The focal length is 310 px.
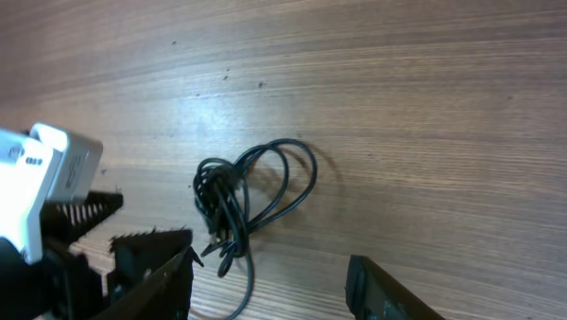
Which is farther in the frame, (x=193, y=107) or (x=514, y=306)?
(x=193, y=107)

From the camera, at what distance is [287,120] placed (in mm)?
373

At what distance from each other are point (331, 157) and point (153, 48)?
313mm

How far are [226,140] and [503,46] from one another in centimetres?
31.7

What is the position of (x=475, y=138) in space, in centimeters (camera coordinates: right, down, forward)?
(19.0, -2.1, 30.7)

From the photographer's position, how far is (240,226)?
0.37m

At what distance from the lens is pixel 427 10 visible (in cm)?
32.6

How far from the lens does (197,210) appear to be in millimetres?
410

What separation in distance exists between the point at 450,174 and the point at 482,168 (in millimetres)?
29

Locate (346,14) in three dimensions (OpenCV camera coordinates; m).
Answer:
(0.073, -0.168, 0.355)

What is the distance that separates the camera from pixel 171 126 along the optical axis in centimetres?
43.1

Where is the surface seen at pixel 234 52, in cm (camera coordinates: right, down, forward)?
(-6.5, -14.2, 40.2)

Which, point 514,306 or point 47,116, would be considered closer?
point 514,306

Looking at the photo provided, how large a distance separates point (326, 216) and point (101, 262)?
364 mm

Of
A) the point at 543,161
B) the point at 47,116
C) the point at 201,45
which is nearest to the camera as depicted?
the point at 543,161

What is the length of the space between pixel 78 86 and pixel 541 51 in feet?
2.04

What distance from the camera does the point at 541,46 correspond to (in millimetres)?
292

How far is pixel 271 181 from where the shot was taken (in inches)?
14.84

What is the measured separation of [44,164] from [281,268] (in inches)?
10.70

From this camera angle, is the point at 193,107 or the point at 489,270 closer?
the point at 489,270

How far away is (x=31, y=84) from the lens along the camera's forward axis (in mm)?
543

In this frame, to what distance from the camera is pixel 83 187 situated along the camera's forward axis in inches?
7.71

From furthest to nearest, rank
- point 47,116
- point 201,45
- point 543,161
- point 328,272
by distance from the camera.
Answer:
point 47,116
point 201,45
point 328,272
point 543,161
